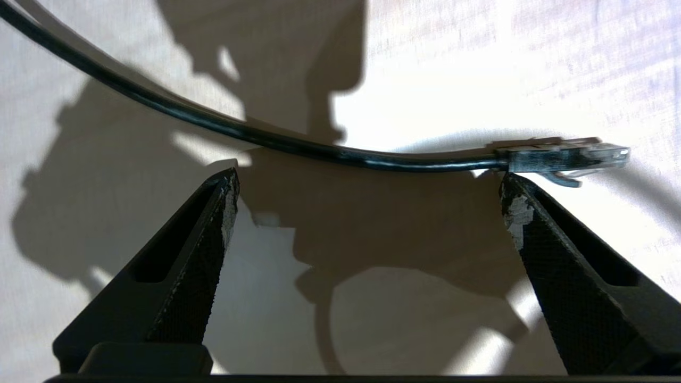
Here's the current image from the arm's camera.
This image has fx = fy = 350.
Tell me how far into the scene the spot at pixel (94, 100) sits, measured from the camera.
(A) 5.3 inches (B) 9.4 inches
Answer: A
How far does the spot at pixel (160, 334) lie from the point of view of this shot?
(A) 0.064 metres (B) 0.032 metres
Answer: A
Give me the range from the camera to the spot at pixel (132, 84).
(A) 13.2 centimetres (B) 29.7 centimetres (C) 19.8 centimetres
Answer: A
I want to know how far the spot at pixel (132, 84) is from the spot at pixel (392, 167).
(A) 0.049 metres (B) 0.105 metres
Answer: B
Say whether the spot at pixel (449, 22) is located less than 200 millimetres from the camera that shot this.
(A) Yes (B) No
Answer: A
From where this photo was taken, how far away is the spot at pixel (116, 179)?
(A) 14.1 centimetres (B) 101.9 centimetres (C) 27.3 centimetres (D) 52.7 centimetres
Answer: A
